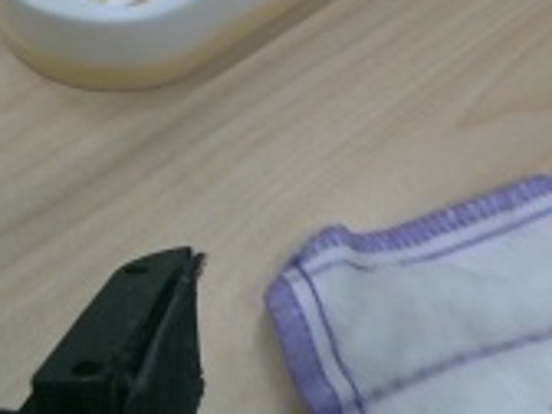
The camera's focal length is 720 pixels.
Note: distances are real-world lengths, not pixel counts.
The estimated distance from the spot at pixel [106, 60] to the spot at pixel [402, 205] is 8.4 centimeters.
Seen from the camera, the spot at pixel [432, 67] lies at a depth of 21.3 centimeters.
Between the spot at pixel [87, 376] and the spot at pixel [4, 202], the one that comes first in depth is the spot at pixel [87, 376].
